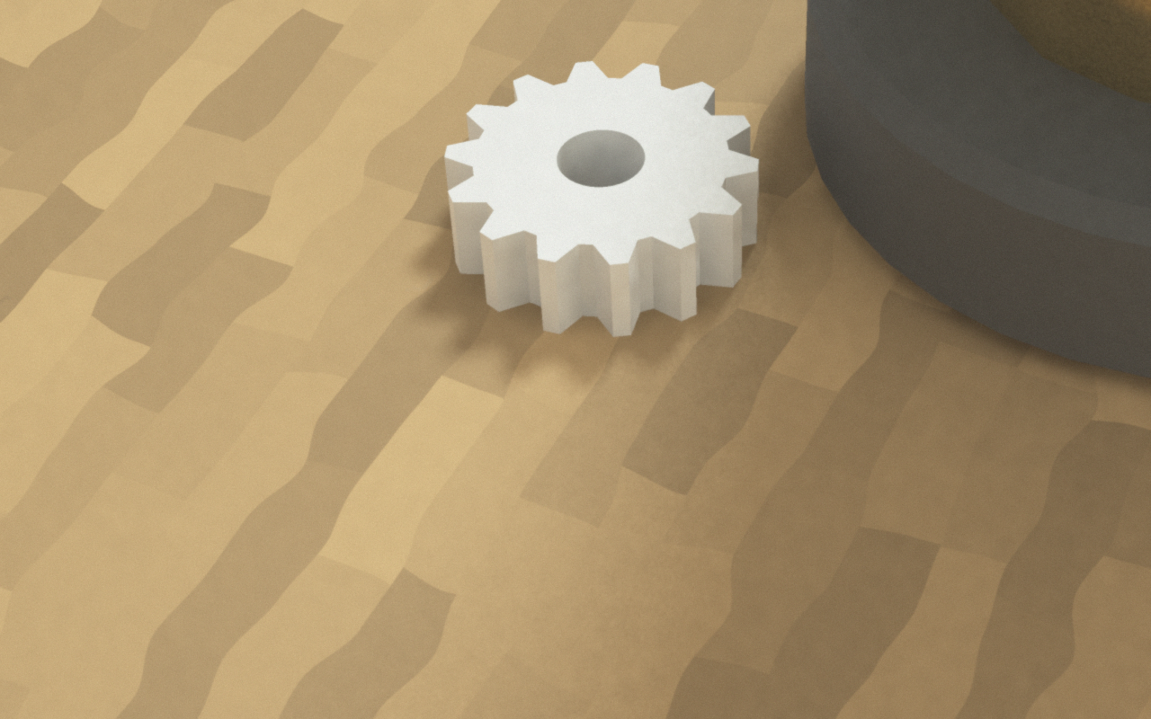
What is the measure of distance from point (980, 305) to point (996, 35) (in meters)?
0.045

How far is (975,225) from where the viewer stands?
1.218ft

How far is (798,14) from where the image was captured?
0.451 metres

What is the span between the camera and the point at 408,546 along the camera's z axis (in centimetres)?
36.1

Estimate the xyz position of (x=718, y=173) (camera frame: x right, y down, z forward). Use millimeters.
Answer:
(24, -31, 394)

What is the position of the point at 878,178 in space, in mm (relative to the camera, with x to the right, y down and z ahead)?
(49, -30, 386)

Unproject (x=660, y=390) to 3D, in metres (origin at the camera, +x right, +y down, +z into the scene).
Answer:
(0.014, 0.005, 0.382)

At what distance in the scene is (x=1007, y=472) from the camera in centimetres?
36.6

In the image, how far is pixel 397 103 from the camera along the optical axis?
437 mm

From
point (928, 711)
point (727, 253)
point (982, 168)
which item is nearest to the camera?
point (928, 711)

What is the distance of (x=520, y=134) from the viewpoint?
0.404 metres

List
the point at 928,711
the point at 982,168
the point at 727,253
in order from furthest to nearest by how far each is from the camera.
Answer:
the point at 727,253
the point at 982,168
the point at 928,711

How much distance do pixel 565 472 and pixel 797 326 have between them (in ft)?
0.161

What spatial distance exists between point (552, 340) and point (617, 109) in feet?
0.146

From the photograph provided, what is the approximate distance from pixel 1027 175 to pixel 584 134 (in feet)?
0.262

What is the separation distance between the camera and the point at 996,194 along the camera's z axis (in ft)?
1.196

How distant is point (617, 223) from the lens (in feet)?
1.268

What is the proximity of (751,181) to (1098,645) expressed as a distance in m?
0.100

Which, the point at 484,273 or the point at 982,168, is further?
the point at 484,273

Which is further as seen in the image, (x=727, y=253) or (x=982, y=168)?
(x=727, y=253)

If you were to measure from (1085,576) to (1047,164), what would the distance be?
6.4 centimetres

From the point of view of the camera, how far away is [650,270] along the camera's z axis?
389mm

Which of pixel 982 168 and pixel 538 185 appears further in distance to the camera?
pixel 538 185
